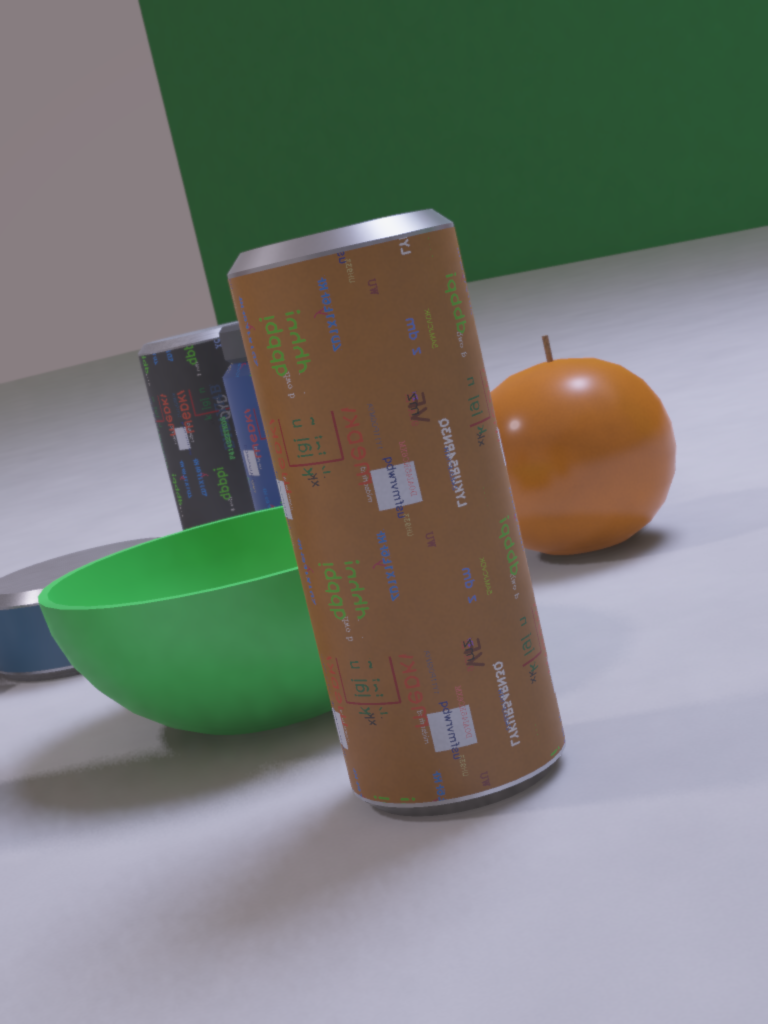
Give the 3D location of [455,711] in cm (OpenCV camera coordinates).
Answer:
(1.6, 4.5, 34.2)

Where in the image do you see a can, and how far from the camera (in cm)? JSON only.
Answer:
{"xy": [400, 512], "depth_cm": 33.4}

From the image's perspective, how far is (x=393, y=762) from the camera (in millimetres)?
348

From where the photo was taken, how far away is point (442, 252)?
33.7 cm

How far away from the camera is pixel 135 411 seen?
2045 millimetres

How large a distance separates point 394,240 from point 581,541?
10.03 inches

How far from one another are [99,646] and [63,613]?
15mm

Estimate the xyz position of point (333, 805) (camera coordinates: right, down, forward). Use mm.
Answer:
(-12, 72, 373)

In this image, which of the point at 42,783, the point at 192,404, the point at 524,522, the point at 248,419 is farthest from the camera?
the point at 192,404

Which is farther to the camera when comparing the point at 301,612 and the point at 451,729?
the point at 301,612

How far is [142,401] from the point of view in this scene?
2.23 meters

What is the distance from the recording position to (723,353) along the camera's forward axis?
1138 mm

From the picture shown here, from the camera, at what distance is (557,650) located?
1.516 feet

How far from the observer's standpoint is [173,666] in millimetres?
416

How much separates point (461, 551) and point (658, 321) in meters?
1.26

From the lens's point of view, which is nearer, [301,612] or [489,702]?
[489,702]

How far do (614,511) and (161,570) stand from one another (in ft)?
0.54

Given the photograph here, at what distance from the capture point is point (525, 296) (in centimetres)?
272.6
